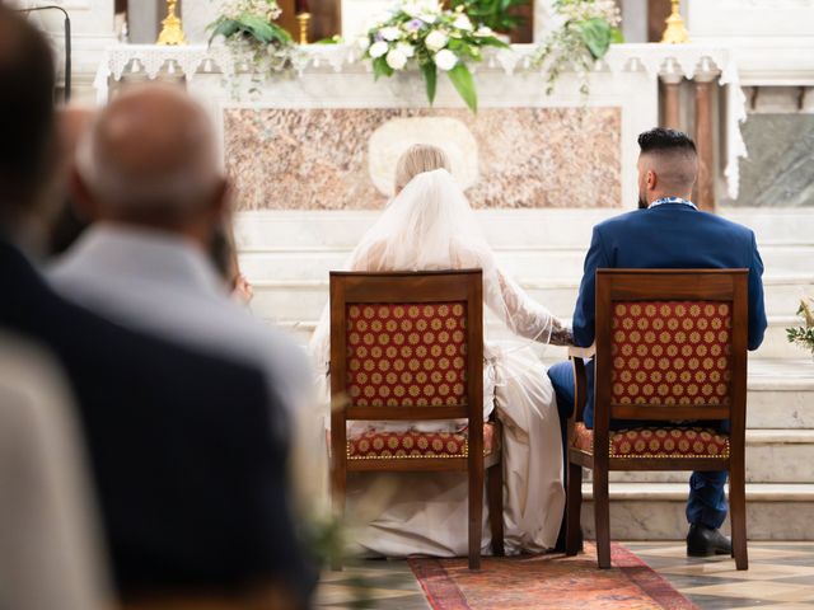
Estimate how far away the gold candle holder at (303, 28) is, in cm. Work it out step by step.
Opposite edges: (304, 12), (301, 44)
Real size ≈ 20.0 cm
Size in pixels = √((304 − 301)² + (44 − 12)²) = 32 px
Focal length ≈ 2780 px
Depth = focal length × real size ÷ size in pixels = 2780 × 20.0 ÷ 32 = 1737.5 cm
